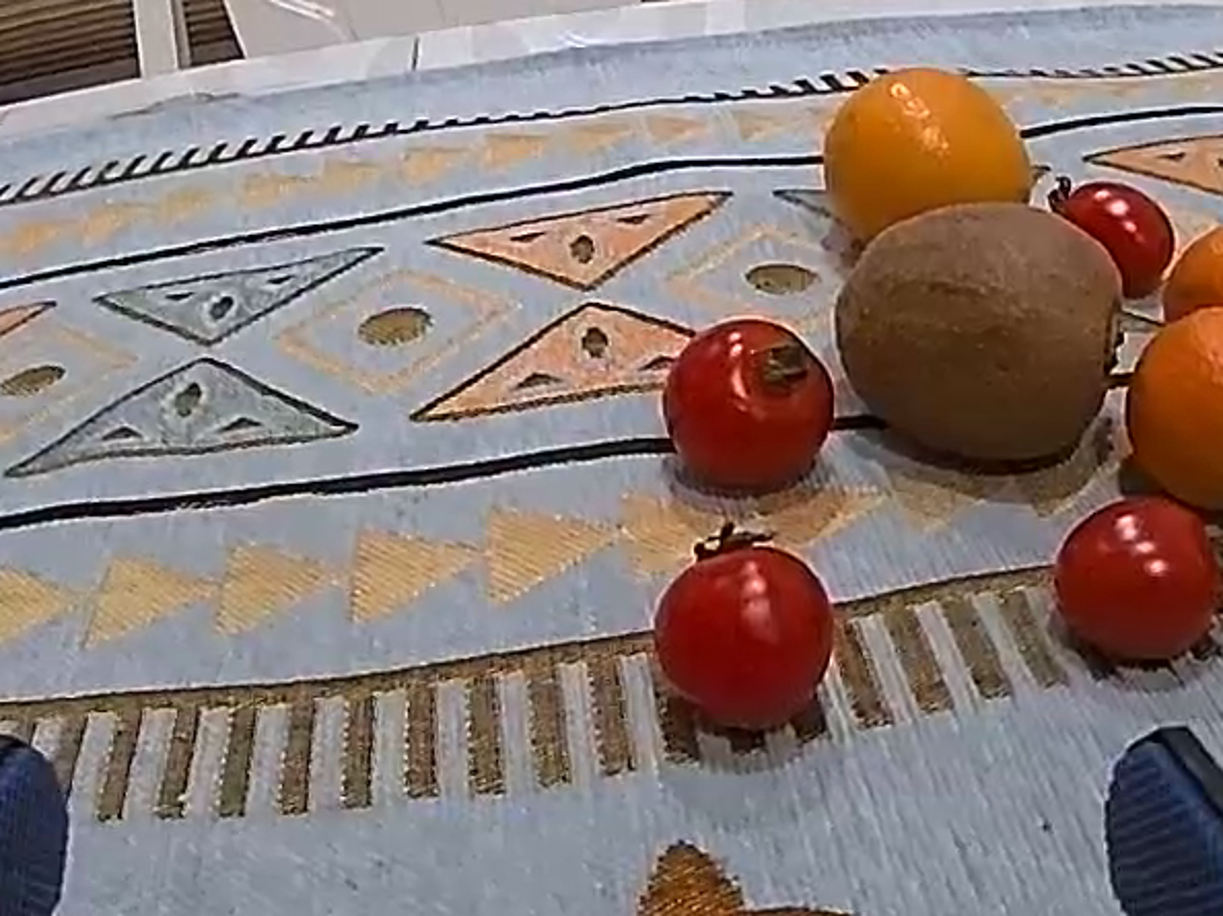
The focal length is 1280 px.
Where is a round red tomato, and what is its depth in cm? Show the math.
Location: (742, 618)
Edge pixels: (689, 705), (804, 565)
Size in pixels = √((804 − 689)² + (705 − 565)²) = 181 px
Physical size ≈ 2.8 cm
Depth = focal length × physical size / size in pixels = 1280 × 2.8 / 181 = 19.8 cm
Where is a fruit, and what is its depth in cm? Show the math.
Location: (970, 311)
Edge pixels: (977, 206), (977, 462)
Size in pixels = 462 − 206 = 256 px
Physical size ≈ 5.2 cm
Depth = focal length × physical size / size in pixels = 1280 × 5.2 / 256 = 26.0 cm
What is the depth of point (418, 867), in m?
0.184
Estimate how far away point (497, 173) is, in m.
0.389
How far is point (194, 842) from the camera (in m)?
0.189
